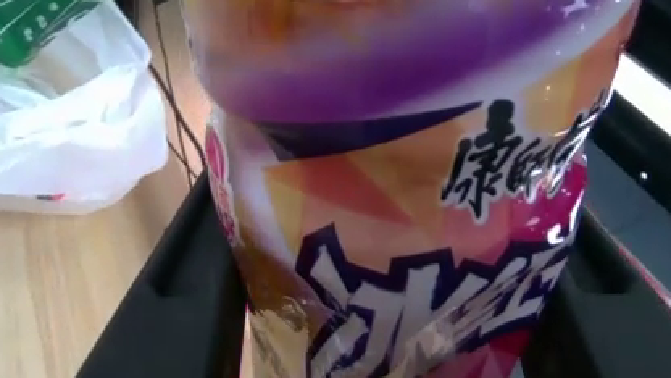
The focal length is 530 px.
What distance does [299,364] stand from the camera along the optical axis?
8.8 centimetres

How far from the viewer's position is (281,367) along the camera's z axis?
0.094m

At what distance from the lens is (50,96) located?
1.308 ft

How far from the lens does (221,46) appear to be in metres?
0.063

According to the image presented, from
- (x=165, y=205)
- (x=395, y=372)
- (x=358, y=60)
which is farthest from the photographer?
(x=165, y=205)

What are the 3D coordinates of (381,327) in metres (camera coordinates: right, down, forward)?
(0.007, 0.020, 0.077)

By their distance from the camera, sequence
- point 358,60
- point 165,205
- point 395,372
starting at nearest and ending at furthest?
point 358,60, point 395,372, point 165,205

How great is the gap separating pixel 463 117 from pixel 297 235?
0.027 m

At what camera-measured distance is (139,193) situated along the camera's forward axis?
50.5 cm

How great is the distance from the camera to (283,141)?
0.065 meters

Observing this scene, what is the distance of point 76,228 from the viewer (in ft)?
1.230

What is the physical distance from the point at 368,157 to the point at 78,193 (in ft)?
0.962

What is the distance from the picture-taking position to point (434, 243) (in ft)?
0.228

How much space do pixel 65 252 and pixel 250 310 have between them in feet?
0.985

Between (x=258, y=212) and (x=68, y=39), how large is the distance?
416mm

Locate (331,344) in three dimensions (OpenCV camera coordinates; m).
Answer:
(-0.001, 0.023, 0.081)

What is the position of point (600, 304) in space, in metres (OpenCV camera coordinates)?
(0.039, 0.017, 0.079)

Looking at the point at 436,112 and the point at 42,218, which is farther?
the point at 42,218

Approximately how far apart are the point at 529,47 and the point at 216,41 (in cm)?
3.6

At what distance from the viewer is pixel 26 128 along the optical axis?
0.352 m

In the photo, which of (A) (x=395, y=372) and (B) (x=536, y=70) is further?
(A) (x=395, y=372)

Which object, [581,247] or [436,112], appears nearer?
[436,112]
